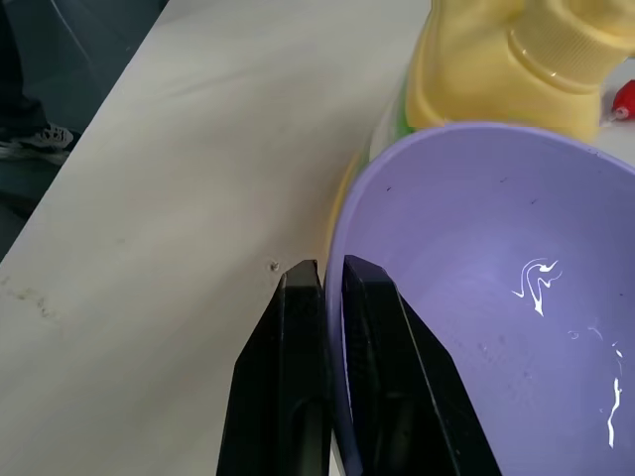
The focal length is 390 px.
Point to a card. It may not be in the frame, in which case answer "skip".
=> skip
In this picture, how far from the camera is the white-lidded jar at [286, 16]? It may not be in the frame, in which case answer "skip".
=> skip
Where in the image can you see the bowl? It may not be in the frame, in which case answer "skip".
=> [475, 298]
